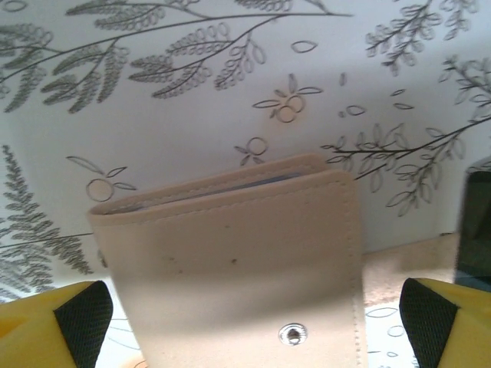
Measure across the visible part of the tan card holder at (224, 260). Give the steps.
True size ≈ 7.8 cm
Edges: (110, 270), (360, 259)
Size in pixels = sqrt((360 - 110)^2 + (270 - 259)^2) = 250 px
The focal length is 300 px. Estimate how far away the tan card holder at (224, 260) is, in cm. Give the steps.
Depth = focal length * true size / size in pixels = 300 * 7.8 / 250 = 9.4 cm
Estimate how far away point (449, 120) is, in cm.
8.9
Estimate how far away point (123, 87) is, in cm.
8.6
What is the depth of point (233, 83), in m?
0.085
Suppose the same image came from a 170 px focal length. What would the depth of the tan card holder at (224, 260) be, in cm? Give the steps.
Depth = focal length * true size / size in pixels = 170 * 7.8 / 250 = 5.3 cm
